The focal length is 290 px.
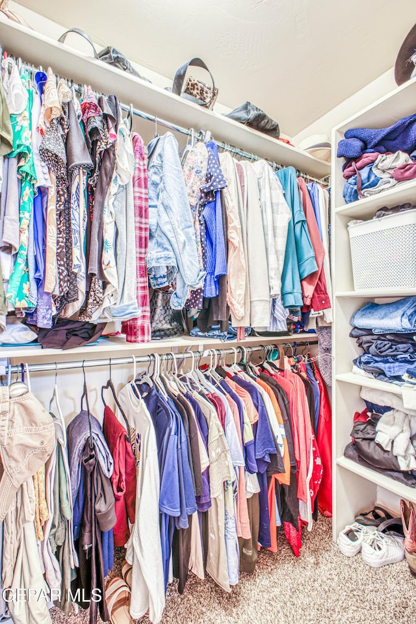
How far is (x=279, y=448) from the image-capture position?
1.25 meters

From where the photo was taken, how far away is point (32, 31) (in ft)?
3.00

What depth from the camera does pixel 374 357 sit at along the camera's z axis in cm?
137

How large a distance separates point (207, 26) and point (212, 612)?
2.57 meters

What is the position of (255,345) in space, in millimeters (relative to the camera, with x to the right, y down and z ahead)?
(309, 219, 1888)

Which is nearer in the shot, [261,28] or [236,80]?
[261,28]

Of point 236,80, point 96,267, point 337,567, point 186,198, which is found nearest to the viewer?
point 96,267

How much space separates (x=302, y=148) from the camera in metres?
1.74

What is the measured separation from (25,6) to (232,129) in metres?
1.08

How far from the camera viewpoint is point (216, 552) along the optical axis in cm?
117

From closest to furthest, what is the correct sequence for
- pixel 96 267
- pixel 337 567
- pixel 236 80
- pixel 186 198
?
pixel 96 267 → pixel 186 198 → pixel 337 567 → pixel 236 80

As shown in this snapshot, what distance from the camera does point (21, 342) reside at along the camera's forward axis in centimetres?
103

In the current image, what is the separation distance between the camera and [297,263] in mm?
1377

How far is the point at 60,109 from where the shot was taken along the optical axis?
34.5 inches

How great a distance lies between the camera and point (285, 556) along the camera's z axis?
4.51 ft

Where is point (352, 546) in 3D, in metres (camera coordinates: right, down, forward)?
(0.69, 1.11, 1.37)

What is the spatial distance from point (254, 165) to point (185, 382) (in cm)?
112

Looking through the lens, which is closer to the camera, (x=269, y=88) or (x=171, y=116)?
(x=171, y=116)

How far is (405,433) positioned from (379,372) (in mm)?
266

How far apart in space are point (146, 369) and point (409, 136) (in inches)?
63.9

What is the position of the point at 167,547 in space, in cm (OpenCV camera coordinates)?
(-15, 89, 109)

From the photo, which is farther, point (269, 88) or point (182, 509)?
point (269, 88)

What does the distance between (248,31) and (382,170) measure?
96cm
